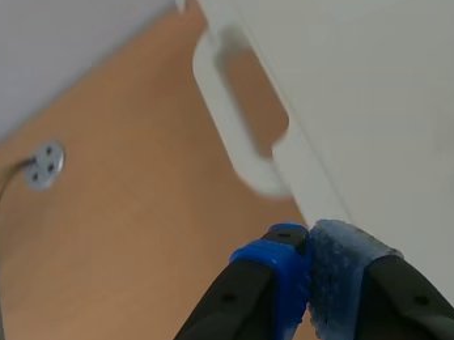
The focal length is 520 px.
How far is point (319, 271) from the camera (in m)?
0.125
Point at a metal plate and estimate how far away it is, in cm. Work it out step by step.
Location: (47, 166)
Edges: (33, 189), (58, 143)
Apparent size = √((58 − 33)² + (189 − 143)²) = 52 px
True size ≈ 7.3 cm
Depth = focal length × true size ÷ apparent size = 520 × 7.3 ÷ 52 = 73.0 cm
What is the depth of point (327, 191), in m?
0.264
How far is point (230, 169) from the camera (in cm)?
58.5
